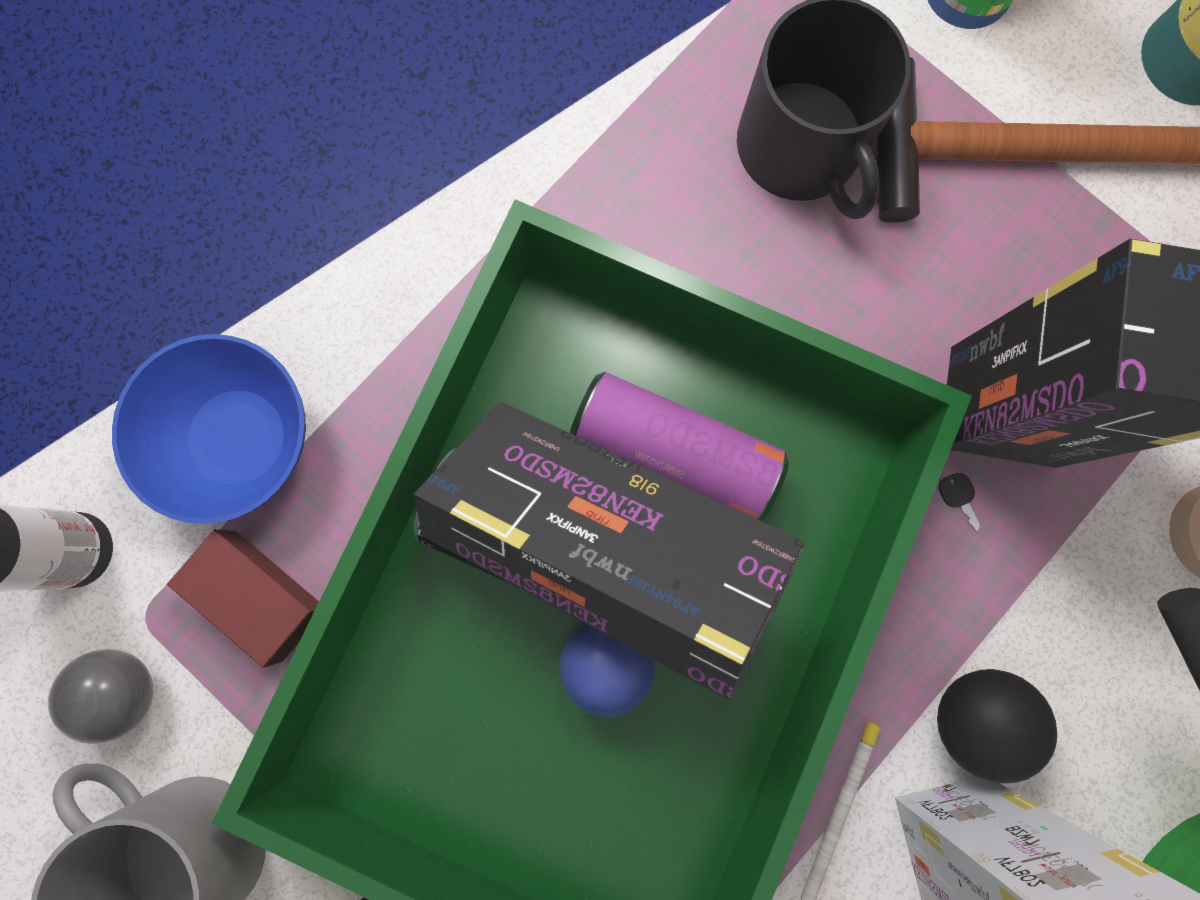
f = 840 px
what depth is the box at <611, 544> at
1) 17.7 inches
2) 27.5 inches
1)
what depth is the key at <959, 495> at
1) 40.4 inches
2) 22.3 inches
2)
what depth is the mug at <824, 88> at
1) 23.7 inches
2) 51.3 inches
1)
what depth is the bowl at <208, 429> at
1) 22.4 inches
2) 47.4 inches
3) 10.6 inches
1)
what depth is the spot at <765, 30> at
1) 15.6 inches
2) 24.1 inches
2)
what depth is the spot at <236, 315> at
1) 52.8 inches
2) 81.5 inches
1)
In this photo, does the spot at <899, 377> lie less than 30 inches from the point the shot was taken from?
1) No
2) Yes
2)
